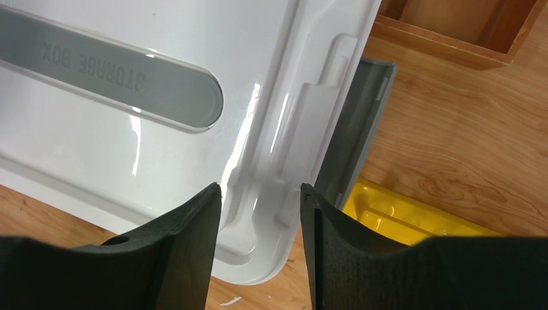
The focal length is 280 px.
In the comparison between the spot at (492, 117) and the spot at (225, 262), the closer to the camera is the spot at (225, 262).
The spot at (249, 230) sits 16 centimeters from the camera.
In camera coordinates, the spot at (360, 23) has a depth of 13 centimeters.
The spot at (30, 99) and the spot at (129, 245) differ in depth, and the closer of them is the spot at (129, 245).
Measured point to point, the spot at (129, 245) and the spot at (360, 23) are 12 centimeters apart.
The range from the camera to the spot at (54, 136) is 17 centimeters.
